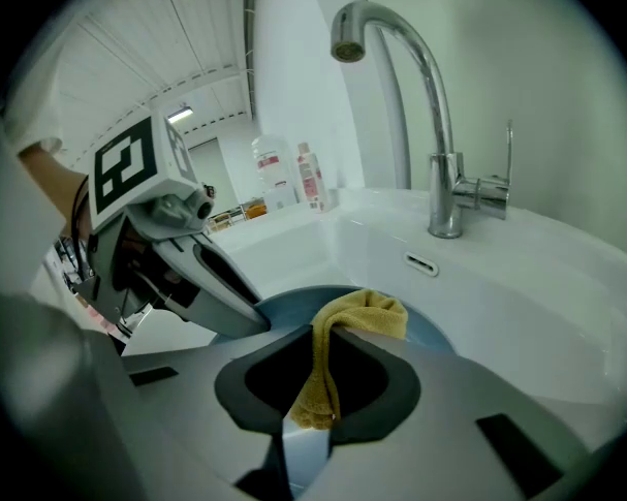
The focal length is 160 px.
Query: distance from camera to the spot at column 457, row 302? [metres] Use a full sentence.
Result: The spot at column 457, row 302 is at a depth of 0.128 m.
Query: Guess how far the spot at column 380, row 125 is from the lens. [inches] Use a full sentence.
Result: The range from the camera to the spot at column 380, row 125 is 13.1 in.
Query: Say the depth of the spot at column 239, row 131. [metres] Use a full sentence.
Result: Seen from the camera, the spot at column 239, row 131 lies at a depth of 3.298 m.
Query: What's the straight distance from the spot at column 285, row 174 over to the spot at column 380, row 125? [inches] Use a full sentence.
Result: distance from the spot at column 285, row 174 to the spot at column 380, row 125 is roughly 45.2 in
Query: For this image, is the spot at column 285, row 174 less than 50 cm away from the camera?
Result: No
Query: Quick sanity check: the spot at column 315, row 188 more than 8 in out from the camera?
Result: Yes
